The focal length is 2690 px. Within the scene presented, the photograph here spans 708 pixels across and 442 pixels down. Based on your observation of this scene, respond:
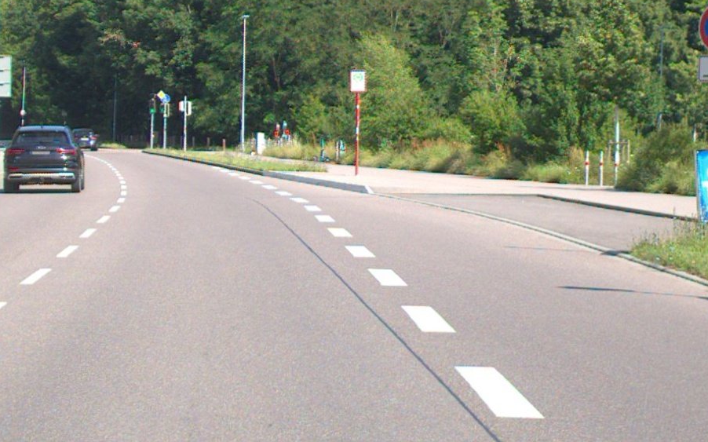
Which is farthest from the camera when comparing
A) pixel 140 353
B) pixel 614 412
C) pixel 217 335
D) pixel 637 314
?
pixel 637 314

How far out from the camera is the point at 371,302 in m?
23.4

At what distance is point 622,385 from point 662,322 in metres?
5.26

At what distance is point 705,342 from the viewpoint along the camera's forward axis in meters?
19.8

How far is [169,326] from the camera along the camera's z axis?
20280 mm

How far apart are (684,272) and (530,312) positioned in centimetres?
707

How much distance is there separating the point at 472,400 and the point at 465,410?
0.45 m

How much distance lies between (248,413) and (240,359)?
10.8 ft

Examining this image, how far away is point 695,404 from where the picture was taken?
15.4 m

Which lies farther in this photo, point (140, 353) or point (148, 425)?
point (140, 353)

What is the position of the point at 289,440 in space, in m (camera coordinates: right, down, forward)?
(-0.32, 1.06, 13.09)

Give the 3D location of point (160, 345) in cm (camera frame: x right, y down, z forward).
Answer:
(-135, 85, 1869)

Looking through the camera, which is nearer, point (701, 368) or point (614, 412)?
point (614, 412)

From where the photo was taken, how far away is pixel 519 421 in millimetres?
14133

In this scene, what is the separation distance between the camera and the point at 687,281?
1091 inches

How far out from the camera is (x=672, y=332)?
68.0ft

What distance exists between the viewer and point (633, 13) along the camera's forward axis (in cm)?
7947

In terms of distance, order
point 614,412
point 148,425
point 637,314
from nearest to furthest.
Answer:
point 148,425
point 614,412
point 637,314

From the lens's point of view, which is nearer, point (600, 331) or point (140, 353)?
point (140, 353)

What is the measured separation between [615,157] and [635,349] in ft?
187

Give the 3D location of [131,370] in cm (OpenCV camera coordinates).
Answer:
(-138, 92, 1672)

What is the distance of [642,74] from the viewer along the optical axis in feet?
259

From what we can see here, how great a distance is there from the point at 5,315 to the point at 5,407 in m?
6.48
